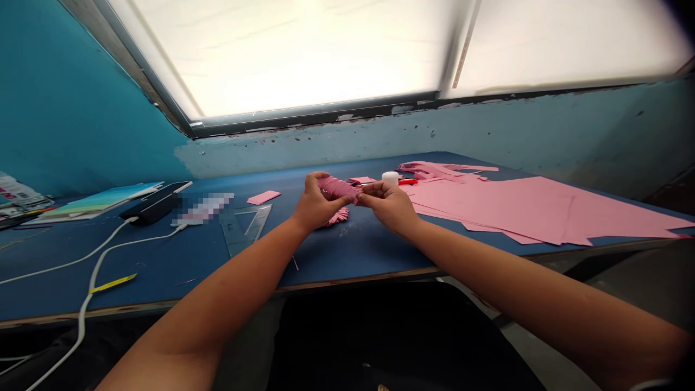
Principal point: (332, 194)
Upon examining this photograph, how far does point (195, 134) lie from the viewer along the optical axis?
66.5 cm

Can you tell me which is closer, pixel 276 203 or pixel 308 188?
pixel 308 188

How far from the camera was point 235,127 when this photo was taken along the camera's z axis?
0.66 meters

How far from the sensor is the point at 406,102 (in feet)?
2.10

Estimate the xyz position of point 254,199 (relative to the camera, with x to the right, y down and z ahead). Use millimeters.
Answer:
(-221, 17, 480)

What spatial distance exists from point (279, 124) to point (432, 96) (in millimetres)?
597

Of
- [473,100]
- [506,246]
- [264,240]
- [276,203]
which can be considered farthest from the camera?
[473,100]

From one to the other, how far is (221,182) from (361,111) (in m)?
0.68

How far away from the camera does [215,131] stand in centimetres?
66.3

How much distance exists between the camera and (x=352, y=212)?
37.0 cm

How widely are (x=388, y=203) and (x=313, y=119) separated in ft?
1.98

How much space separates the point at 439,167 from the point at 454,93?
419 millimetres

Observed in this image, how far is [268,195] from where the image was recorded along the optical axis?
1.633ft

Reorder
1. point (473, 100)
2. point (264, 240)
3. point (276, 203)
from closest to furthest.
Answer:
point (264, 240) → point (276, 203) → point (473, 100)

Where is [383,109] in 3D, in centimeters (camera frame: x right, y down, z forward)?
(19.1, -43.5, 64.8)

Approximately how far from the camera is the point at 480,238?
26.4 cm

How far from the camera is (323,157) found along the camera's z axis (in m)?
0.76

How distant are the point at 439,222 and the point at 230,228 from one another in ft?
1.37

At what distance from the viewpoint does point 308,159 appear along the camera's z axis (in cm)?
76.6

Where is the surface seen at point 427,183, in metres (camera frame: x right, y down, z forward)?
(0.250, -0.041, 0.449)

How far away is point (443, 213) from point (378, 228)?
0.451 ft

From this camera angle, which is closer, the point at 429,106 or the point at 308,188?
the point at 308,188

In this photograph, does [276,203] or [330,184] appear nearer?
[330,184]
